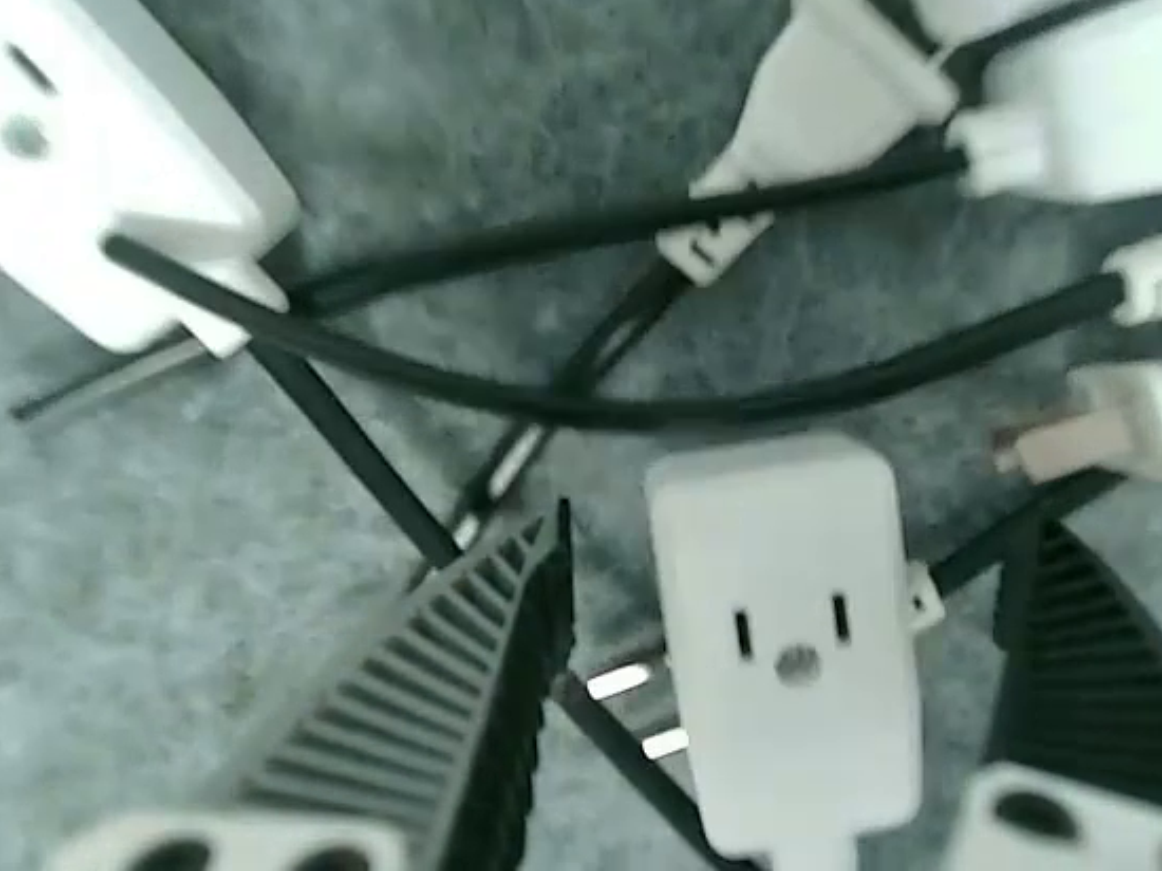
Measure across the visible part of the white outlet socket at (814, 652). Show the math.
Actual span ≈ 2.9 cm
Edges: (673, 671), (912, 640)
Span in pixels = √((912 − 673)² + (671 − 640)²) = 241 px
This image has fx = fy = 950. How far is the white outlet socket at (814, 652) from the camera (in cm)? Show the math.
Depth = focal length × actual span ÷ span in pixels = 950 × 2.9 ÷ 241 = 11.4 cm
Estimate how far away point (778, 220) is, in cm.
13.6
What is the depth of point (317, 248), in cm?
13.6
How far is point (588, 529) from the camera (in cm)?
14.8
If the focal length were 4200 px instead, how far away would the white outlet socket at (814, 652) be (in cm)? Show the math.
Depth = focal length × actual span ÷ span in pixels = 4200 × 2.9 ÷ 241 = 50.5 cm
